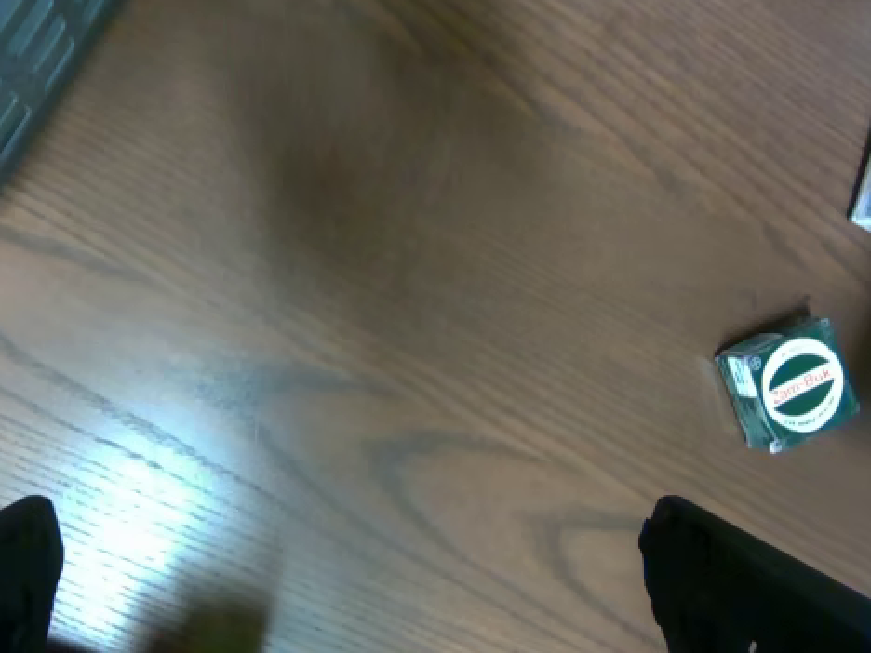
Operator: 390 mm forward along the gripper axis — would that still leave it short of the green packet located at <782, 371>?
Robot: no
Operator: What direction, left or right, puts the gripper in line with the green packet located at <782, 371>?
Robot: right
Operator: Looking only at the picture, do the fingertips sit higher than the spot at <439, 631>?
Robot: yes
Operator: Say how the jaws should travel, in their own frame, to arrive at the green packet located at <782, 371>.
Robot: right 256 mm / down 110 mm / forward 233 mm
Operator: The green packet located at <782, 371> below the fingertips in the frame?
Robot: no
